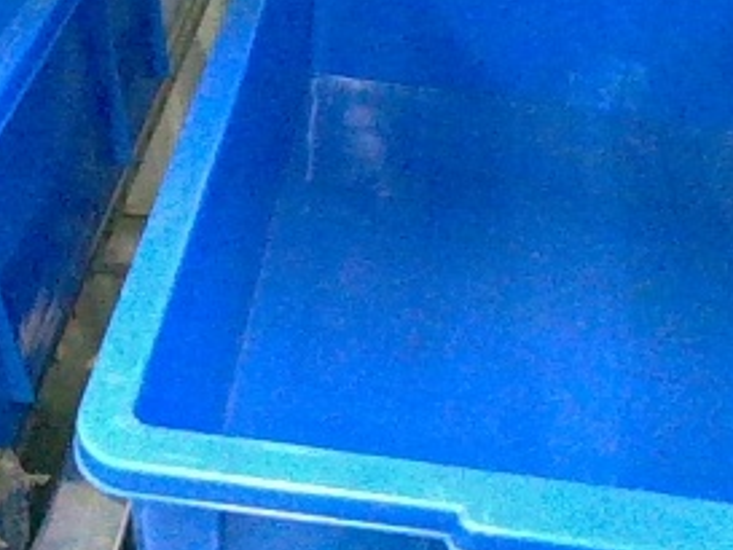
Which has the larger distance to the camera, the spot at (554, 178) or the spot at (535, 312)?
A: the spot at (535, 312)
B: the spot at (554, 178)
Answer:
B
Assess if the spot at (589, 406) is at a larger distance from the camera than the spot at (234, 143).
A: No
B: Yes
Answer:
B
Find which of the spot at (401, 301) and the spot at (621, 529) lies farther from the camera.
A: the spot at (621, 529)
B: the spot at (401, 301)
Answer:
B
Is distance camera to the spot at (575, 339) smaller than 50 centimeters?
A: No
B: Yes
Answer:
A
distance the spot at (589, 406) and the spot at (535, 312)
A: 13.5 centimeters
B: 7.1 centimeters
C: 25.7 centimeters
D: 48.9 centimeters
Answer:
B
distance the spot at (554, 178) and the spot at (234, 143)
A: 29.5 centimeters
B: 17.7 centimeters
Answer:
A
